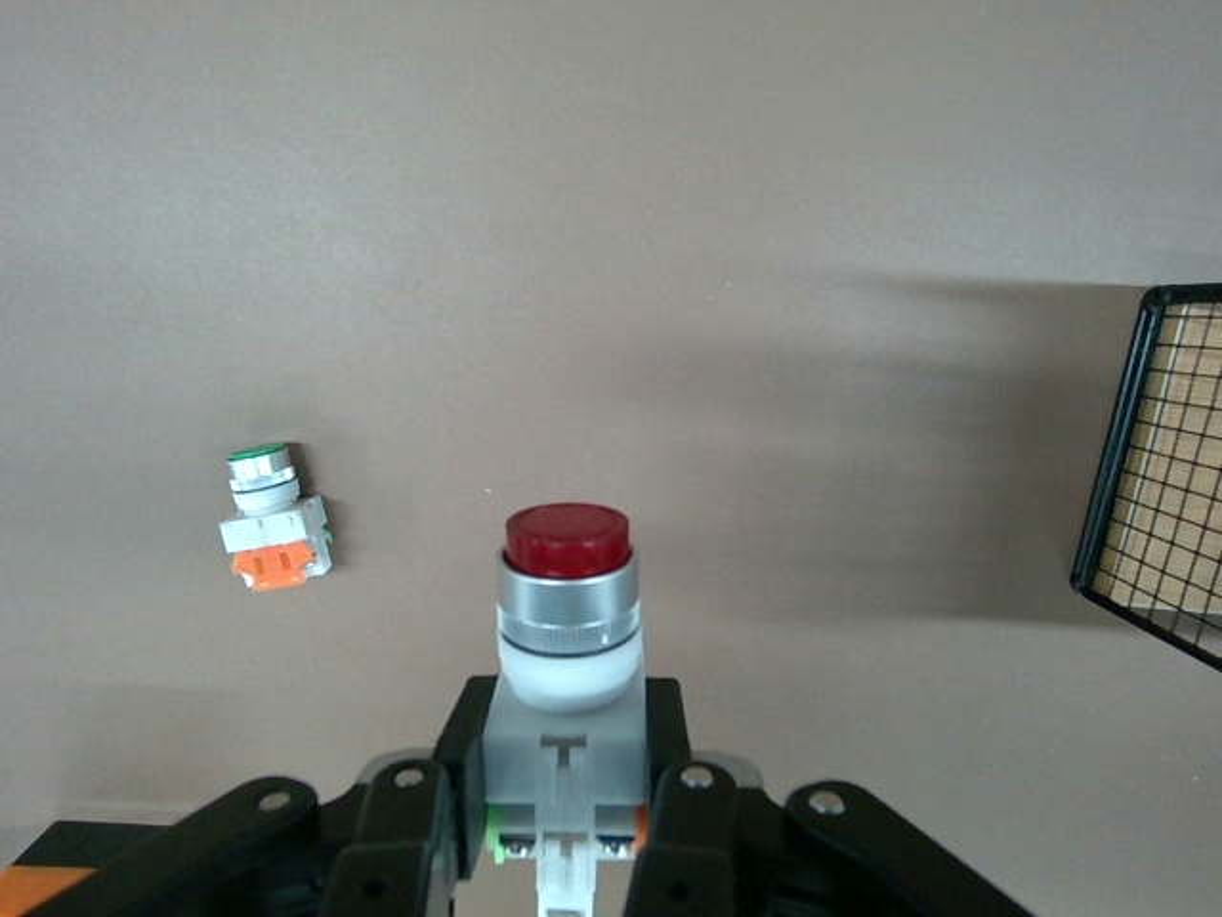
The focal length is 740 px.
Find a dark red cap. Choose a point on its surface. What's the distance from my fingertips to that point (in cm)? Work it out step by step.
Where the fingertips would meet: pixel (570, 746), depth: about 16.4 cm
Dark red cap: pixel (569, 539), depth: about 13.1 cm
Ahead = object depth - fingertip depth = 13.1 - 16.4 = -3.3 cm
Right of the fingertips: about 0.2 cm
Down from the fingertips: about -4.9 cm
Distance = sqrt(ahead^2 + right^2 + down^2) = sqrt((-3.3)^2 + 0.2^2 + (-4.9)^2) = 5.9 cm
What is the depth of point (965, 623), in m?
0.39
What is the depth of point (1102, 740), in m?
0.41
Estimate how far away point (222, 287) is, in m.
0.33
